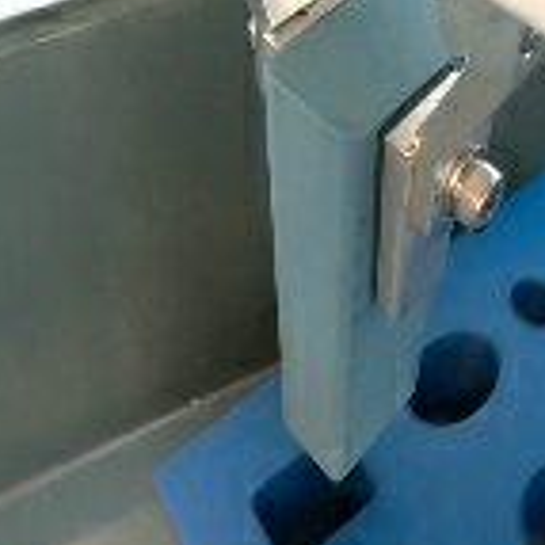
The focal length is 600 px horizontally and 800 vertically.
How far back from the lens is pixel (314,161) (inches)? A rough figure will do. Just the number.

5

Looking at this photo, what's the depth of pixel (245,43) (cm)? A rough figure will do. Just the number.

25

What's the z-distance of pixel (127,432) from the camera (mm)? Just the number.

301

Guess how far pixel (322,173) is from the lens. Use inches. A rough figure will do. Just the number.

5

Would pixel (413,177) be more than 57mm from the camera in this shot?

Yes

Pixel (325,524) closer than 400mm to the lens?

Yes

